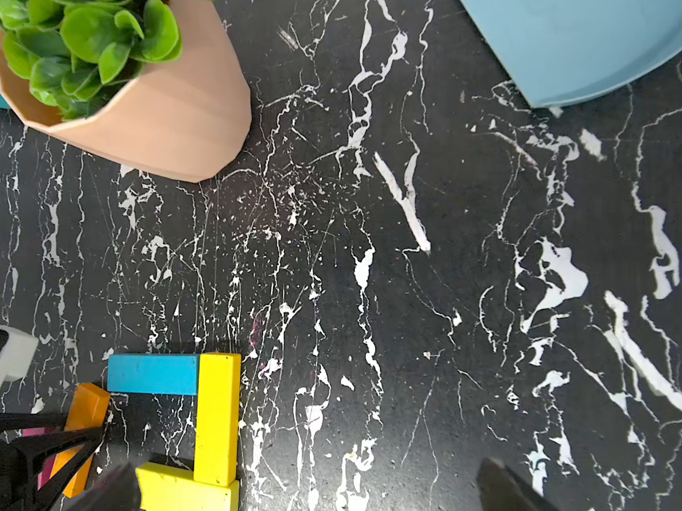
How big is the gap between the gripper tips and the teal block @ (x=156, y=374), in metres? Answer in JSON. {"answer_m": 0.233}
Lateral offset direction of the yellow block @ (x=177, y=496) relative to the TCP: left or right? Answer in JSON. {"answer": "left"}
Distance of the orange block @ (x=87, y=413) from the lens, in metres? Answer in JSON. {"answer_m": 0.304}
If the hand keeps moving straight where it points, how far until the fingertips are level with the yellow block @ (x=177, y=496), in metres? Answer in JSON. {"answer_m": 0.109}
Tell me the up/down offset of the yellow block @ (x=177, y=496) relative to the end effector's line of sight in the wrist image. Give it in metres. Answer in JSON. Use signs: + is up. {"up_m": -0.172}
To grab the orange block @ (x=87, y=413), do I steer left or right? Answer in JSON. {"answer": "left"}
